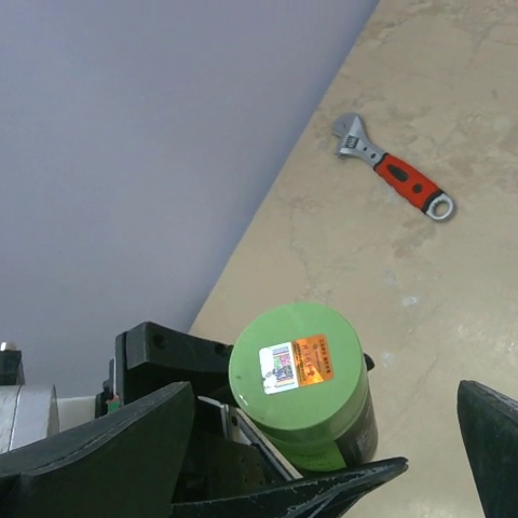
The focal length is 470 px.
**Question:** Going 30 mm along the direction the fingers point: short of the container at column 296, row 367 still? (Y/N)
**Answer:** N

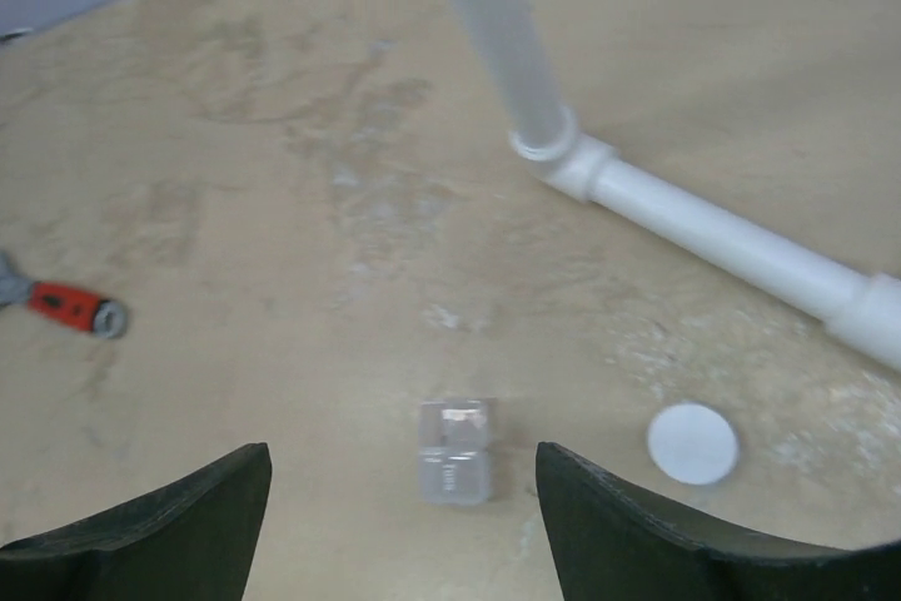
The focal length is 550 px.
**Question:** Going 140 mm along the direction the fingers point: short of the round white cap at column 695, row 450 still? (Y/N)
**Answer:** N

